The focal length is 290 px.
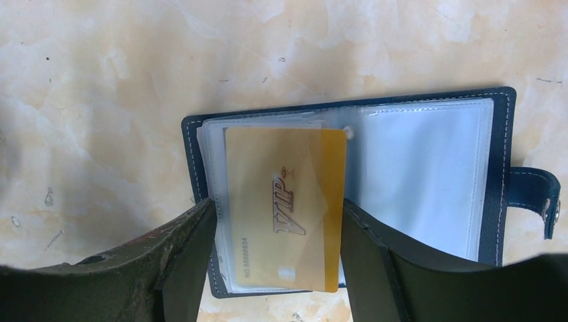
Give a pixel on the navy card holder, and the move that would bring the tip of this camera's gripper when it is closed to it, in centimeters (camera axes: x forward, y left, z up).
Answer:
(498, 168), offset (-0.2, -11.4, 1.7)

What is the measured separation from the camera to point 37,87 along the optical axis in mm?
139

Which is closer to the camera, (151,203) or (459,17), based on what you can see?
(459,17)

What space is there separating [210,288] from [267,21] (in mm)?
145

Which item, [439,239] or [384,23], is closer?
[384,23]

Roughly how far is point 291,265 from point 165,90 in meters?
0.106

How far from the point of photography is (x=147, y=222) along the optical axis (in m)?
0.157

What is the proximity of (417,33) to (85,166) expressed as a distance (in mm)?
177

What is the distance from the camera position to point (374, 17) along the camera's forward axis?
131 mm

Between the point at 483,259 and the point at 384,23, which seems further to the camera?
the point at 483,259

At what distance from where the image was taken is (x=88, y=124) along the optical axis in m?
0.144

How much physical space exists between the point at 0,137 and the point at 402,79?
0.666ft

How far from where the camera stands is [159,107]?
14.2 centimetres

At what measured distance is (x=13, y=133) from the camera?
14.5cm

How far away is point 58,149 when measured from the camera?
147 mm

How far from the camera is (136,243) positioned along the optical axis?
8.7cm

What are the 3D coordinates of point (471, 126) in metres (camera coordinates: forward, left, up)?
(0.142, -0.092, 0.018)

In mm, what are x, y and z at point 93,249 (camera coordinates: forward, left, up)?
(161, 107, -49)
